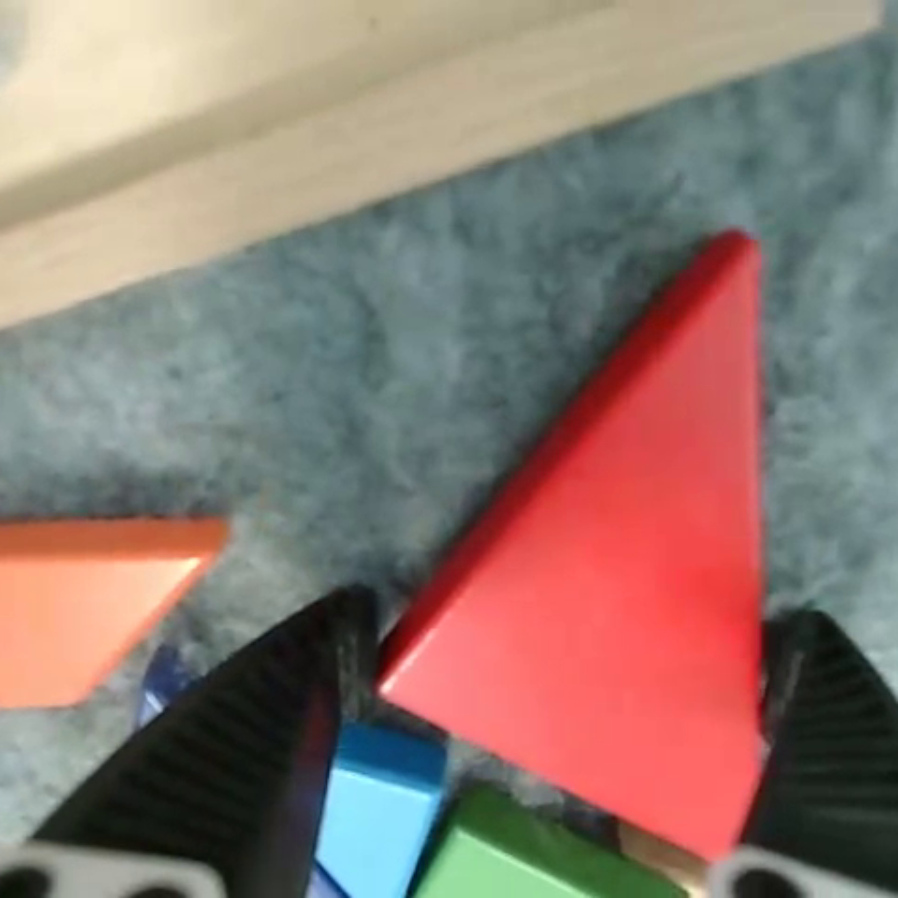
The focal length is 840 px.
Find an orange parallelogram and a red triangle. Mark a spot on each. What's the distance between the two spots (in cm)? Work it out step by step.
Orange parallelogram: pixel (8, 610), depth ≈ 10.9 cm
Red triangle: pixel (623, 543), depth ≈ 9.8 cm
Offset in the image plane ≈ 7.7 cm
Depth offset = 10.9 − 9.8 = 1.1 cm
Total distance = √(offset in the image plane² + depth offset²) = √(7.7² + 1.1²) = 7.8 cm
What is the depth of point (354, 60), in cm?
8.5
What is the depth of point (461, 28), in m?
0.083
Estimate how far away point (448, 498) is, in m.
0.108
